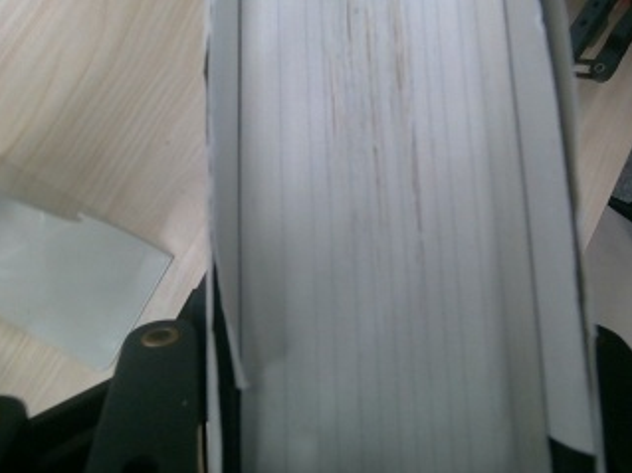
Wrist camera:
depth reading for point x=119, y=171 (mm) = 280
measured depth of point x=161, y=133 (mm) = 285
point x=197, y=349/point x=48, y=260 closer to camera = point x=197, y=349
point x=42, y=129 distance to camera (mm) = 281
point x=607, y=131 depth from viewpoint (mm) = 303
camera depth of point x=6, y=331 (mm) = 265
point x=161, y=133 ↔ point x=607, y=131 distance (mm) = 308
dist point x=6, y=331 to point x=119, y=171 (mm) = 123
